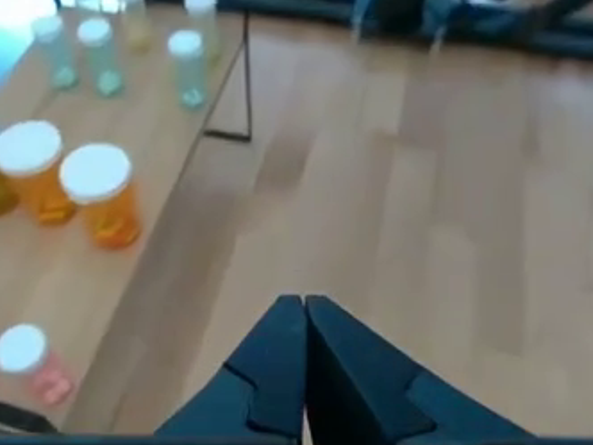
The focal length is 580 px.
Which side of centre, left or right, is the only one the pink bottle at <27, 360> is present in?
Answer: left
If you faced the camera, which of your ears, right or left, would be farther from the pink bottle at <27, 360>?
Answer: left
